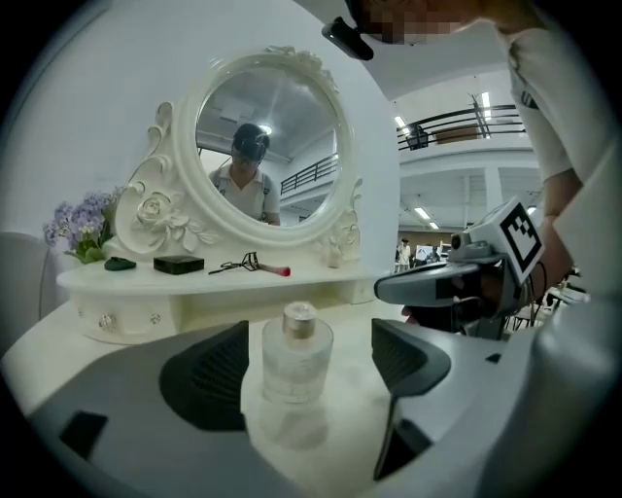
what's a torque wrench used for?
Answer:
it's used to tighten bolts or nuts to a specific torque.
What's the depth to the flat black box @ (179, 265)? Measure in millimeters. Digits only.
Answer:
172
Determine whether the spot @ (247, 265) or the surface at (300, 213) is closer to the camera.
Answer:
spot @ (247, 265)
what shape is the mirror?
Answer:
round, slightly oval
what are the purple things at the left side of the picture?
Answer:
flowers
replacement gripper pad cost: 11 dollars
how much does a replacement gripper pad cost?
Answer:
11 dollars
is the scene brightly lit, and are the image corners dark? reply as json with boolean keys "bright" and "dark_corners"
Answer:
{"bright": true, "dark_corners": true}
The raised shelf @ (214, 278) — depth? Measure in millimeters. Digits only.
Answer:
190
